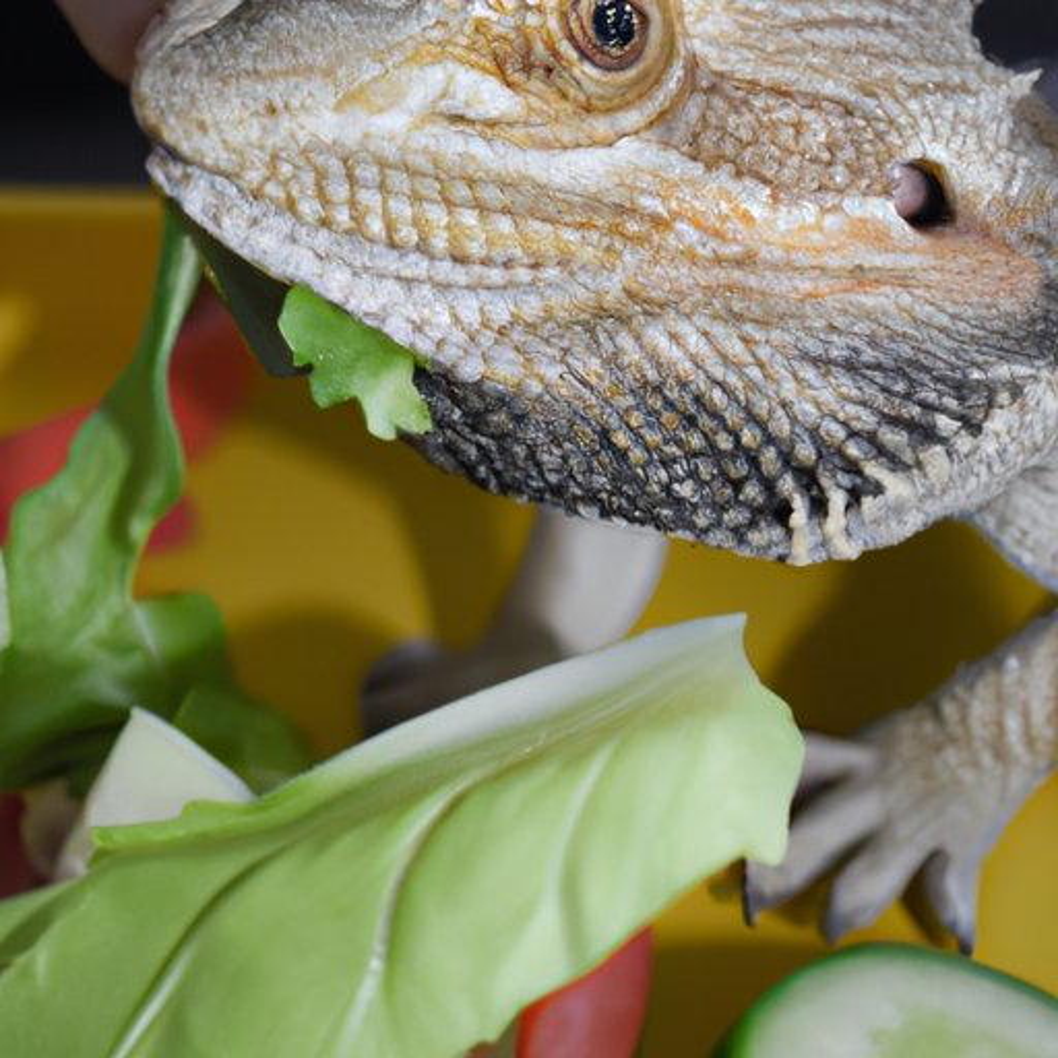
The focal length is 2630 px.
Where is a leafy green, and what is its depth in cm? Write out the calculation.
Location: (354, 364)
Edges: (286, 300), (426, 430)
Span in pixels = √((426 - 286)² + (430 - 300)²) = 191 px
Physical span ≈ 1.1 cm
Distance from the camera = focal length · physical span / span in pixels = 2630 · 1.1 / 191 = 15.1 cm
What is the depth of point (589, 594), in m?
0.22
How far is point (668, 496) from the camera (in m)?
0.17
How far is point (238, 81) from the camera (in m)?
0.15
